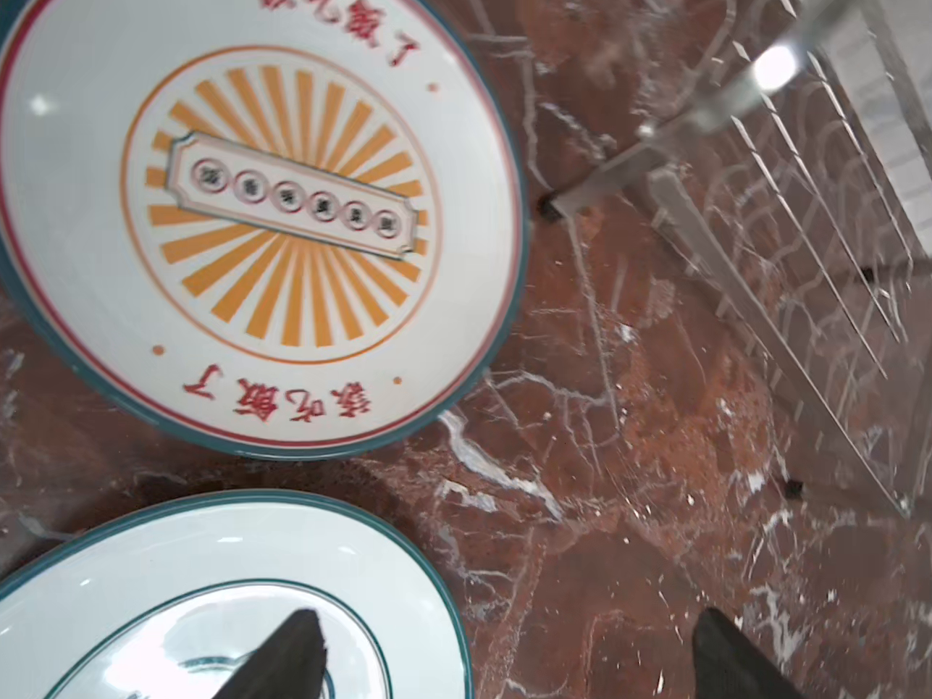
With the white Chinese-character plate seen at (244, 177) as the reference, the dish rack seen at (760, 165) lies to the right in the picture.
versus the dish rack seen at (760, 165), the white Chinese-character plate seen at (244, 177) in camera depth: closer
